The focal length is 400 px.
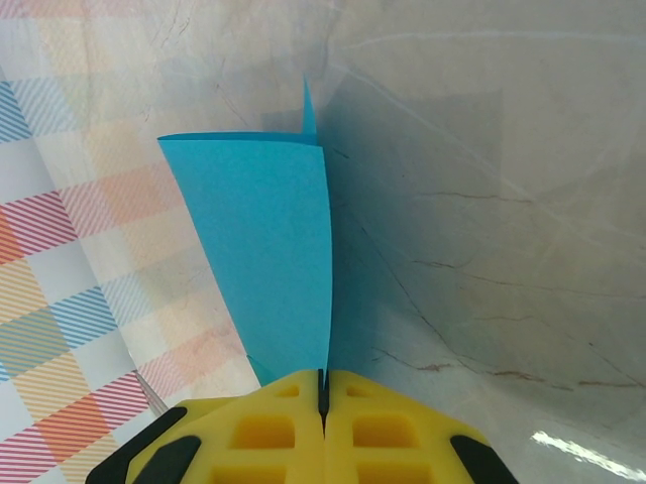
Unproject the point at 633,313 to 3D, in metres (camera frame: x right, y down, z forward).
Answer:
(0.051, 0.011, 0.064)

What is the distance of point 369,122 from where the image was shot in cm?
9.1

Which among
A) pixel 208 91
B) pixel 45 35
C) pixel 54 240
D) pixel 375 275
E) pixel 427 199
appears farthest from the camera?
pixel 54 240

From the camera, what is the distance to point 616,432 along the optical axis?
0.241 feet

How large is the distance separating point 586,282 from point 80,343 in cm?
78.9

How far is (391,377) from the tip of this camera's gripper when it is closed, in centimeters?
3.6

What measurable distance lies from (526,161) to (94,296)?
0.769 meters

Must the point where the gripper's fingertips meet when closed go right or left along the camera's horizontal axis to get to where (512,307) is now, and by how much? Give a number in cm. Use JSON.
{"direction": "right", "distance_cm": 3.8}

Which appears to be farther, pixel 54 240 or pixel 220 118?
pixel 54 240

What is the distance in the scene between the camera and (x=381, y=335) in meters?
0.117

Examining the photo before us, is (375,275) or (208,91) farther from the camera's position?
(208,91)

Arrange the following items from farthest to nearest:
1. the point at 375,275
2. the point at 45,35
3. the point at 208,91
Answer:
the point at 45,35, the point at 208,91, the point at 375,275

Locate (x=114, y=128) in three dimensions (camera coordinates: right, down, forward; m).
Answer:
(-0.127, -0.072, 0.246)

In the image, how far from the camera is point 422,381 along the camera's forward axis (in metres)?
0.111

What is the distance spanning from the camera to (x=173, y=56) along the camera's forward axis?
150 mm

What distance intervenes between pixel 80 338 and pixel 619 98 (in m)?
0.800

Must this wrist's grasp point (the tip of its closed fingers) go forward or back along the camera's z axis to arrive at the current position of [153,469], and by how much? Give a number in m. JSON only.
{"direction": "back", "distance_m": 0.038}

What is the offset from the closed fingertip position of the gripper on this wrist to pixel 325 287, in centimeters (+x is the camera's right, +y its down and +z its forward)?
(0.1, -2.1, 3.1)

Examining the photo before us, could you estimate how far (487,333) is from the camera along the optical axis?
0.088 metres

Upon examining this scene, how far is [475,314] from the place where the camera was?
0.088 meters

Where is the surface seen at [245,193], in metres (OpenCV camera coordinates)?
(-0.023, -0.016, 0.127)

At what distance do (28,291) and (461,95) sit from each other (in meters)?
0.758

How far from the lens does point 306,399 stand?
0.245 ft

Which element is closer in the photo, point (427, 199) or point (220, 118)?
point (427, 199)

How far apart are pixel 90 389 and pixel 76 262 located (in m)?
0.229

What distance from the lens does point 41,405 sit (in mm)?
653
